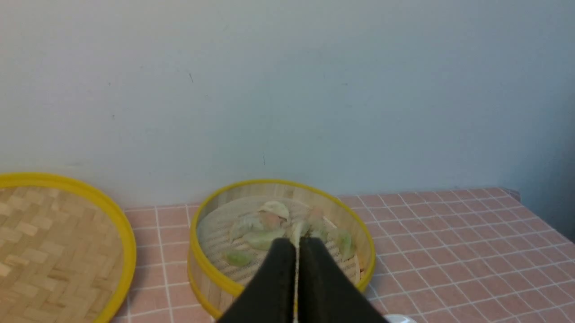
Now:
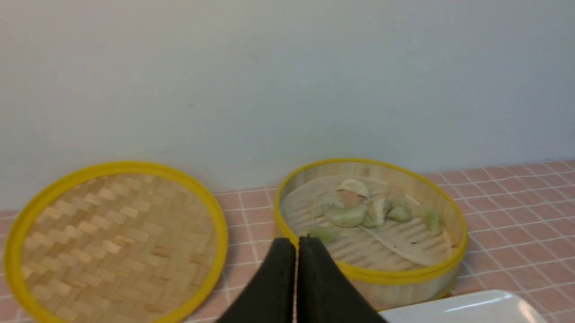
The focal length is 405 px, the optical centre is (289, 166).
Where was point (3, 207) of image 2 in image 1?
out of view
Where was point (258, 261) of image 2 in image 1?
[167, 284]
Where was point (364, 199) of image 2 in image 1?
[284, 221]
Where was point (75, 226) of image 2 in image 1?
out of view
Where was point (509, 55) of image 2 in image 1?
[423, 91]
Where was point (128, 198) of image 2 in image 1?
[26, 214]
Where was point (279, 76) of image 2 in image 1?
[203, 93]
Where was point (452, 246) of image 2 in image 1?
[360, 270]
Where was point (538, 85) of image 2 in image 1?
[448, 120]
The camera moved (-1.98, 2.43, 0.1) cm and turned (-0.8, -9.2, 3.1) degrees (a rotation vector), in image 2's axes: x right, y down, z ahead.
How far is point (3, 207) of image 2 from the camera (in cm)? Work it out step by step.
Same point in image 1: out of view, so can't triangulate
Depth by eye ~ 61.4 cm
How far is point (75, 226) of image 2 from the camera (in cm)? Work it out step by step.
Same point in image 1: out of view, so can't triangulate
Depth by eye ~ 54.1 cm
